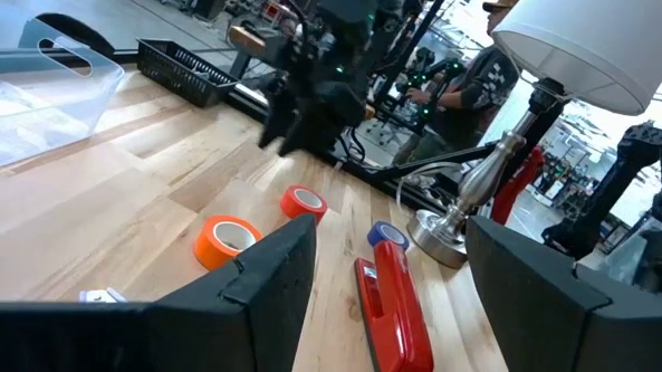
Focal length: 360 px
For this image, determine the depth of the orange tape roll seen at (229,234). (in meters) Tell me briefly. 0.364 m or so.
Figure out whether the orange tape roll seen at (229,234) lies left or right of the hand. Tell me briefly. Looks like left.
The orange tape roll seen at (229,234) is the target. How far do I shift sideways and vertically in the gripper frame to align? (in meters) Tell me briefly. Shift 0.143 m left and 0.126 m down.
